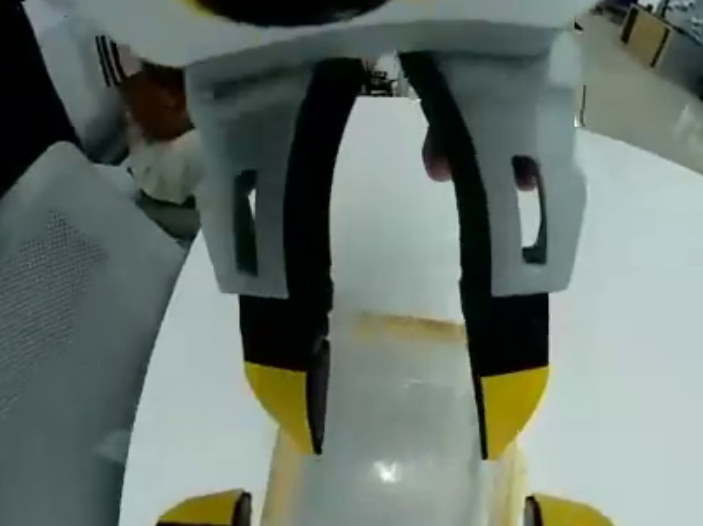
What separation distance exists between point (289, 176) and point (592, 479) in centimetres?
26.6

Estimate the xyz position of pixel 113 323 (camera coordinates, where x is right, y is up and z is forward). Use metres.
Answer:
(-0.202, -0.042, 0.258)

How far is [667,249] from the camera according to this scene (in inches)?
11.78

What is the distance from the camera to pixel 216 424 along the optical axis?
0.225m

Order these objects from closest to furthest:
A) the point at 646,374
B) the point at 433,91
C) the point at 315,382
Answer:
the point at 433,91 → the point at 315,382 → the point at 646,374

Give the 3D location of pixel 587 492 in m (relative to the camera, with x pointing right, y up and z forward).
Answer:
(0.163, -0.153, 0.176)

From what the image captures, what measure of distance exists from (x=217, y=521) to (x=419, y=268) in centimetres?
24.2

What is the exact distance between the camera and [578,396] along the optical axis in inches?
8.60

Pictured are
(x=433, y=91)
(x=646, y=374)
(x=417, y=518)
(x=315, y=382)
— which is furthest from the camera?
(x=646, y=374)

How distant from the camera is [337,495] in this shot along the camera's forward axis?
195mm

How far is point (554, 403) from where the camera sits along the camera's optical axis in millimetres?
218

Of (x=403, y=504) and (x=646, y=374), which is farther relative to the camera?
(x=646, y=374)

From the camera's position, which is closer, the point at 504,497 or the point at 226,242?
the point at 226,242

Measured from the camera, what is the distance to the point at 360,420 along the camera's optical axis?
223 millimetres

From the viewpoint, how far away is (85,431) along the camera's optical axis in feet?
0.704

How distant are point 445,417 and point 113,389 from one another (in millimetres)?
267

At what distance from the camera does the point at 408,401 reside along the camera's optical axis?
8.99 inches

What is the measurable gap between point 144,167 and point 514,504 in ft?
2.965

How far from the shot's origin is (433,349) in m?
0.249

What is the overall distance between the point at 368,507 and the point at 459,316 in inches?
5.96

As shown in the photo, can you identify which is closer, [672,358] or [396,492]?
[396,492]

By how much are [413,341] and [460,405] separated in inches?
2.24

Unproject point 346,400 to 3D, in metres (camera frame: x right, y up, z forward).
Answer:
(-0.004, -0.091, 0.232)
